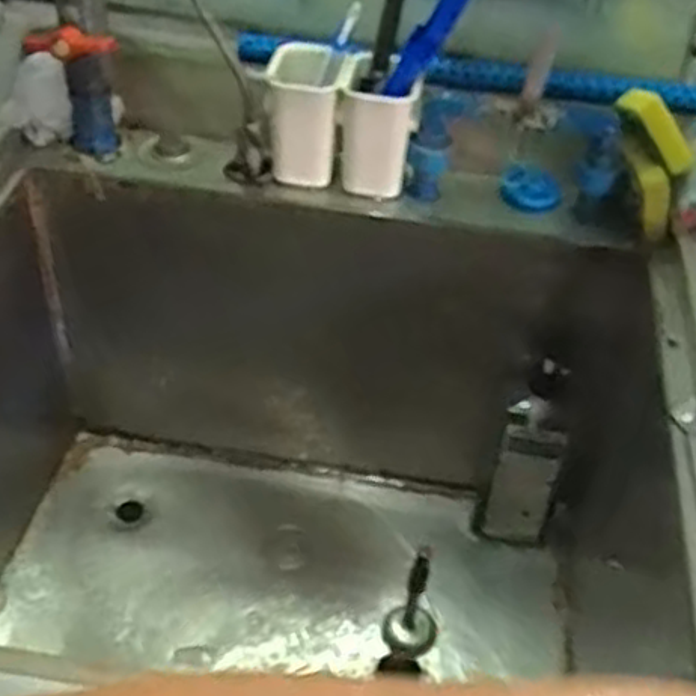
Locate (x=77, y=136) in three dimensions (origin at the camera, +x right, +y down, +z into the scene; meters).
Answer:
(-0.284, -0.223, 1.028)

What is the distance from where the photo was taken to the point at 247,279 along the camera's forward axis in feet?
3.731

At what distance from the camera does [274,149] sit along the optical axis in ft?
3.211

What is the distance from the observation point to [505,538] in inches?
46.28

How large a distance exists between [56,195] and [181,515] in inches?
15.74

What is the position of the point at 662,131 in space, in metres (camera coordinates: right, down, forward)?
(0.300, -0.207, 0.931)

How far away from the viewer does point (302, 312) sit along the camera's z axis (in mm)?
1185

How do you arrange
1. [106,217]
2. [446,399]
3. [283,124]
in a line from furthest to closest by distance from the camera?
[446,399]
[106,217]
[283,124]

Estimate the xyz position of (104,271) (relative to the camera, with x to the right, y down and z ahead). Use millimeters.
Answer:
(-281, -88, 1128)

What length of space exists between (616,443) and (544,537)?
0.618 ft

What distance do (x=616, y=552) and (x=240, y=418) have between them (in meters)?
0.510

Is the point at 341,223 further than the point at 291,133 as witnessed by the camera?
Yes

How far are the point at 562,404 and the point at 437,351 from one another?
24.2 cm

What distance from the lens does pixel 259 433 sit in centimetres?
131.3

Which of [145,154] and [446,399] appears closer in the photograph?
[145,154]

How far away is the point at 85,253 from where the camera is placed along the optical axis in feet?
3.606

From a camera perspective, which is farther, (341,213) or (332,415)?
(332,415)

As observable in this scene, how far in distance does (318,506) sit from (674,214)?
52.6cm

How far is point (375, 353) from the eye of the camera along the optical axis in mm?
1228

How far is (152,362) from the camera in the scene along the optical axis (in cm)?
123.7

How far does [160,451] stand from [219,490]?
3.91 inches

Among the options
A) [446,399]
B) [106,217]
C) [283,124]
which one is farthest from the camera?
[446,399]

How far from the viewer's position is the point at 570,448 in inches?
40.67
